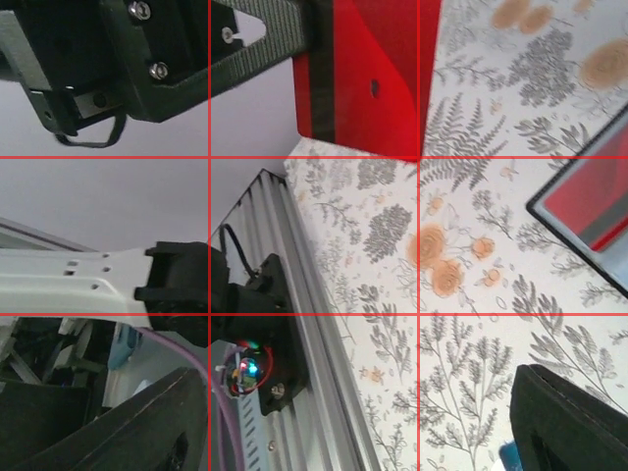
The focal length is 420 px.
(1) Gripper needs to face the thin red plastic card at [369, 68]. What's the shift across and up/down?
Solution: 0.0 inches to the right and 2.5 inches up
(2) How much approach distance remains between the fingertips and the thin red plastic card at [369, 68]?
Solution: ~3.1 inches
